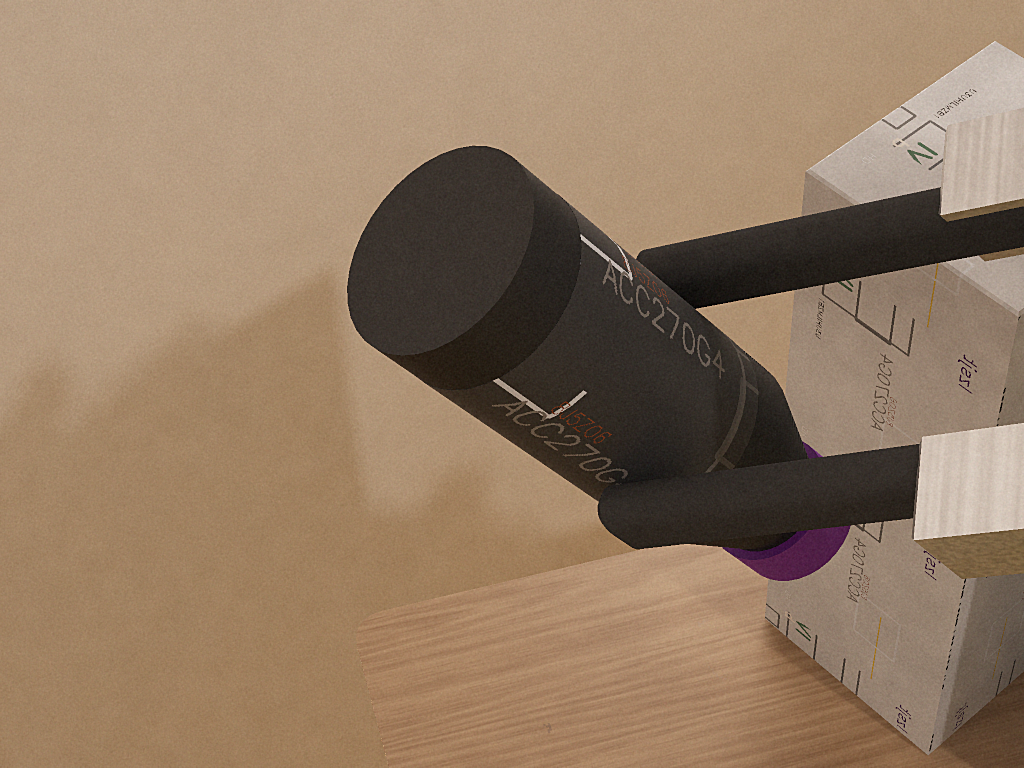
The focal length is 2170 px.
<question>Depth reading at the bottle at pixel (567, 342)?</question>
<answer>0.401 m</answer>
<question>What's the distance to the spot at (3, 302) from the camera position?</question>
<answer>0.885 m</answer>
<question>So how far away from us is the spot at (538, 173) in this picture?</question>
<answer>1.025 m</answer>
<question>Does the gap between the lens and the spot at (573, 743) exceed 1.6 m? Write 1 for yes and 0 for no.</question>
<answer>0</answer>
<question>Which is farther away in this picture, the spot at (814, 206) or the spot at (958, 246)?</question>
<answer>the spot at (814, 206)</answer>
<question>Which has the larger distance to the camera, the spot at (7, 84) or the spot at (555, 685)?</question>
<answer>the spot at (7, 84)</answer>
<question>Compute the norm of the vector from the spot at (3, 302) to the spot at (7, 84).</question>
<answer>0.107 m</answer>
